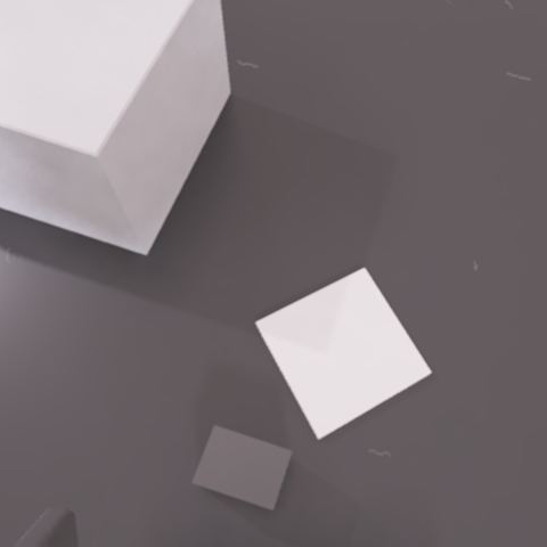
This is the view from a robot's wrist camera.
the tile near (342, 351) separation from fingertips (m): 0.113
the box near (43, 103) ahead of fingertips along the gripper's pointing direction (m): 0.084
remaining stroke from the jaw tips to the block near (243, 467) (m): 0.066
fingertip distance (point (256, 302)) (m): 0.131
